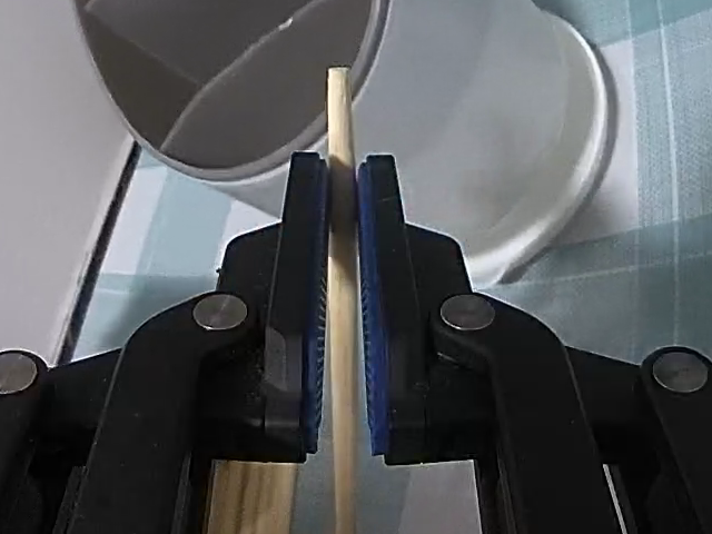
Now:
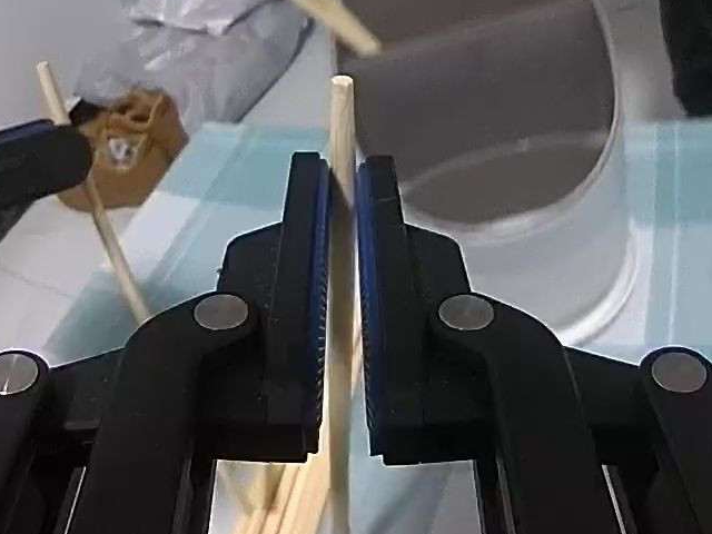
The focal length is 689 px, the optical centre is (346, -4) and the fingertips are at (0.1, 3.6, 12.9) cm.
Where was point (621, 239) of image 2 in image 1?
[581, 68]
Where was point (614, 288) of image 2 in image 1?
[592, 137]
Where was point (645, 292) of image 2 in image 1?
[634, 132]
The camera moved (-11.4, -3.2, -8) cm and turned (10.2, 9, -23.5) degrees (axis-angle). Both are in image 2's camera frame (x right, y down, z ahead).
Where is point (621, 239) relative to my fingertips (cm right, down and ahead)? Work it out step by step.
Match in image 1: (581, 68)
Lens distortion: too large to triangulate
Estimated depth ≈ 26.9 cm
Right of the camera ≈ 12.0 cm
Down from the camera ≈ 10.6 cm
From the fingertips = (right, down, depth) − fingertips = (12.0, 10.6, 26.9) − (0.1, 3.6, 12.9) = (11.9, 7.0, 14.0) cm
If I closed now, would that point be between the fingertips? no
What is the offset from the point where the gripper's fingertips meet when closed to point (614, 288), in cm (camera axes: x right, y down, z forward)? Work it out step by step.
Match in image 1: (592, 137)
Lens distortion: too large to triangulate
Estimated depth ≈ 28.0 cm
Right of the camera ≈ 12.4 cm
Down from the camera ≈ 13.5 cm
From the fingertips = (right, down, depth) − fingertips = (12.4, 13.5, 28.0) − (0.1, 3.6, 12.9) = (12.3, 9.9, 15.1) cm
If I closed now, would that point be between the fingertips? no
